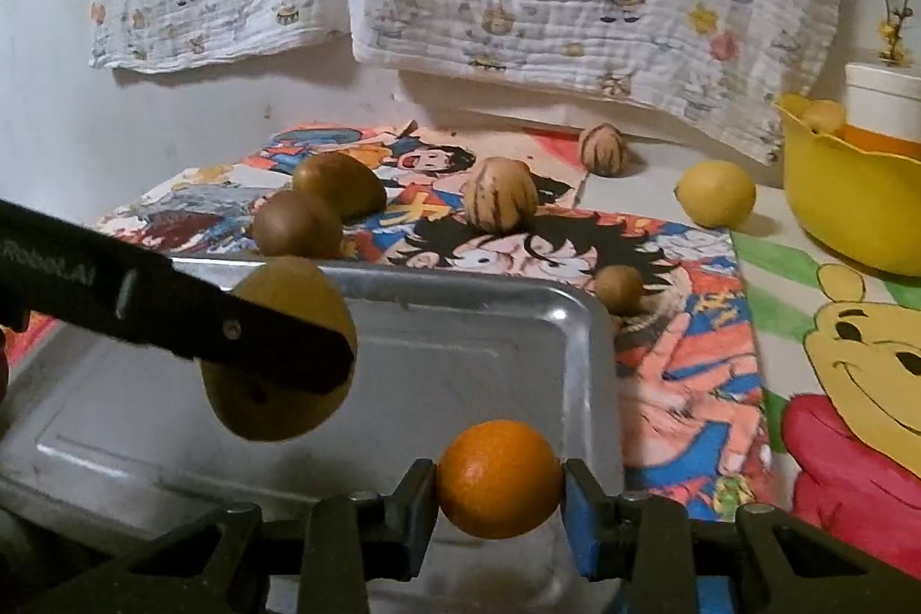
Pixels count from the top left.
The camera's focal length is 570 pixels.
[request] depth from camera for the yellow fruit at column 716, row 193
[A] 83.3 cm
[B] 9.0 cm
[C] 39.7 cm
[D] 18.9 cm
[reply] C
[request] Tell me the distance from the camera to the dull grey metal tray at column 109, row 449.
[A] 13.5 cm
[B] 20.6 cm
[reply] B
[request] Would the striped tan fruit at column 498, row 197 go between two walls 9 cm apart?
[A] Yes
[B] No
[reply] A
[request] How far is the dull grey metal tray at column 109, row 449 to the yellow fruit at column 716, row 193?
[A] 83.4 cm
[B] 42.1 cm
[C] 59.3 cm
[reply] B
